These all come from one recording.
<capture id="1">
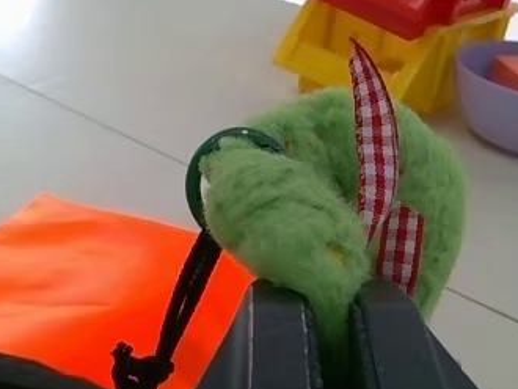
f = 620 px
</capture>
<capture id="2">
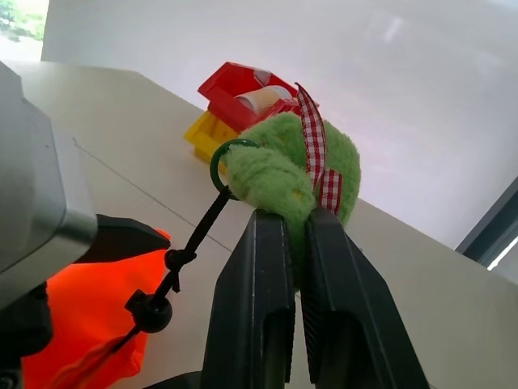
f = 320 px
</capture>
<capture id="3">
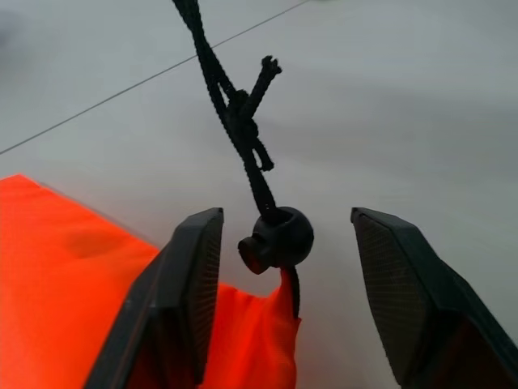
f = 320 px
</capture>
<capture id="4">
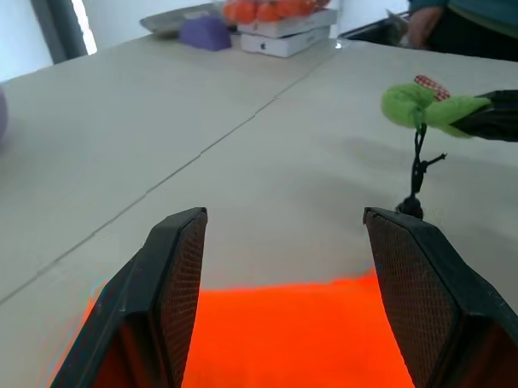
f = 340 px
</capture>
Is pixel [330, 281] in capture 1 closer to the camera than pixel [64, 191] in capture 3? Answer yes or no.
Yes.

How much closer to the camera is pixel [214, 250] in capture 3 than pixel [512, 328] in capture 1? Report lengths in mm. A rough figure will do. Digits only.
197

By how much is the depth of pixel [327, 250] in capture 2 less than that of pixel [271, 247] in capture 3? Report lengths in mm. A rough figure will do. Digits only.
28

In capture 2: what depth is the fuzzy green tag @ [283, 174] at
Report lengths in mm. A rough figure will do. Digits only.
90

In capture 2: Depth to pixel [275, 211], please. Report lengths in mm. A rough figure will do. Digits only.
83

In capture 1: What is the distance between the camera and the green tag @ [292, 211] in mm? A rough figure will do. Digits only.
85

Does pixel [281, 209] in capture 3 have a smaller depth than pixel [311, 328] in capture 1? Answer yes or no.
No.

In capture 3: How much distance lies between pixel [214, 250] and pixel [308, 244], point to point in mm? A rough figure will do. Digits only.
31

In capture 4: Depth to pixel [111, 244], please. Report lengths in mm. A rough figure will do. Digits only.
234

